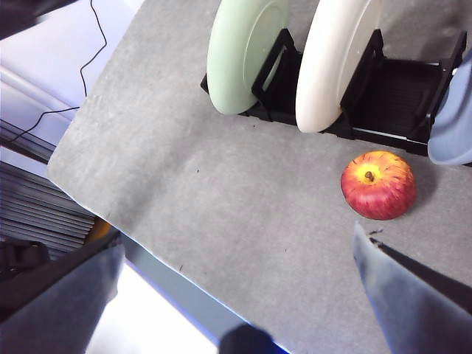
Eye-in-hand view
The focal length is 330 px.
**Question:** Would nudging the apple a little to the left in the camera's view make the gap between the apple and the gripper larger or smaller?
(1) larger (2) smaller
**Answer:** (2) smaller

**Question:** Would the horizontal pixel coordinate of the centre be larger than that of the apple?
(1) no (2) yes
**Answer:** (1) no

